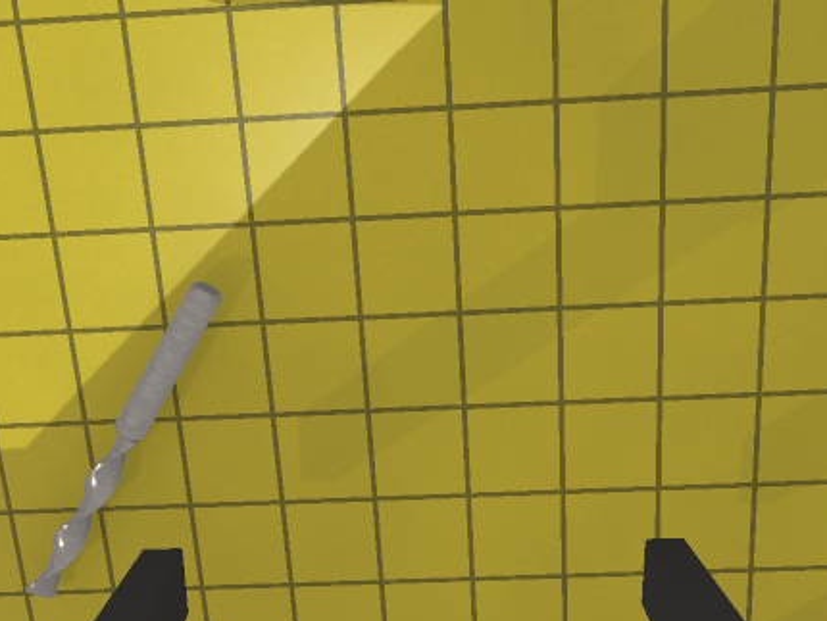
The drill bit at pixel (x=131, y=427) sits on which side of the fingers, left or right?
Left

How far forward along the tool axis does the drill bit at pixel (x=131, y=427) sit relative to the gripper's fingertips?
0.010 metres

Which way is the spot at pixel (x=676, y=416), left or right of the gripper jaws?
Right

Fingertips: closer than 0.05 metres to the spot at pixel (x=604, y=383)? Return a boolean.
True

